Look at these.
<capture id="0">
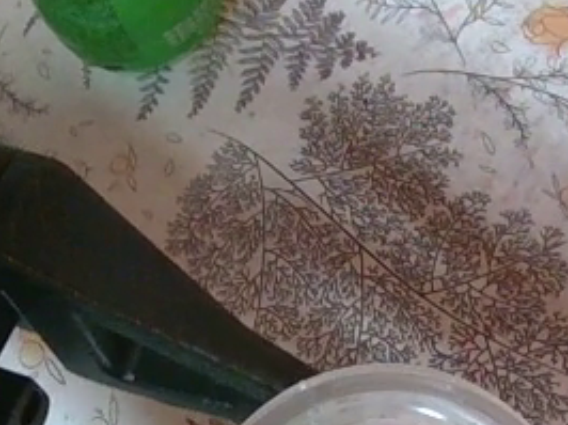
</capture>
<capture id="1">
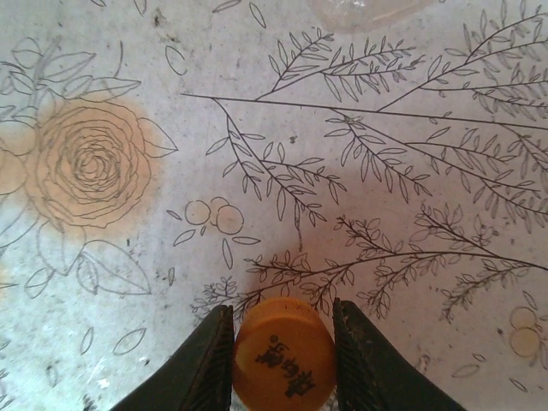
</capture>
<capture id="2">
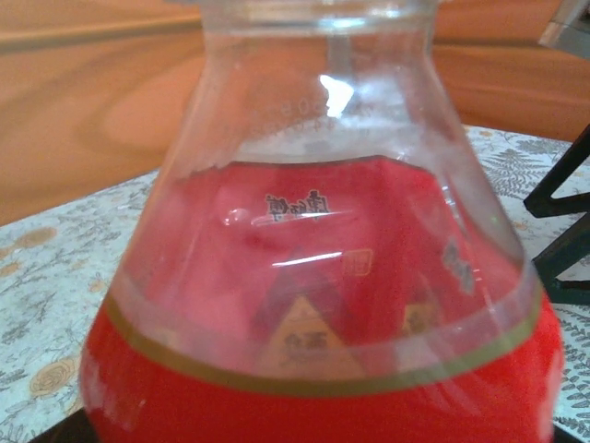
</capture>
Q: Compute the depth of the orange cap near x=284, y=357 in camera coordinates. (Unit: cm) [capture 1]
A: about 8.6 cm
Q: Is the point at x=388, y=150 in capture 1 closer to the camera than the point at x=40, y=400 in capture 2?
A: yes
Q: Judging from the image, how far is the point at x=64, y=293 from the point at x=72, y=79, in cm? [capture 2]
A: about 30.2 cm
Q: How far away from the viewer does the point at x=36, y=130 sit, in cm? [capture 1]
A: about 10.6 cm
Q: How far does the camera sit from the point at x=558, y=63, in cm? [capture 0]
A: about 28.0 cm
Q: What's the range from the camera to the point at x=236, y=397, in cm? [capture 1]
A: about 10.5 cm
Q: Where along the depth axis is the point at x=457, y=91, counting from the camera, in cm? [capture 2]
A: about 63.6 cm
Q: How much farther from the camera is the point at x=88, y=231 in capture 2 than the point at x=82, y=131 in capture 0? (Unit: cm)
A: 7.7 cm
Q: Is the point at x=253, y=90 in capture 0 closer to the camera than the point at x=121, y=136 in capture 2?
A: yes
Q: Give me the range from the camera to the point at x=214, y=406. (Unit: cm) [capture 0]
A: about 17.0 cm
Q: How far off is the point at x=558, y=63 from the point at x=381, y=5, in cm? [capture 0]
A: about 7.0 cm
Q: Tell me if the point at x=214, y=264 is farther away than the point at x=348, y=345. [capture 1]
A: yes
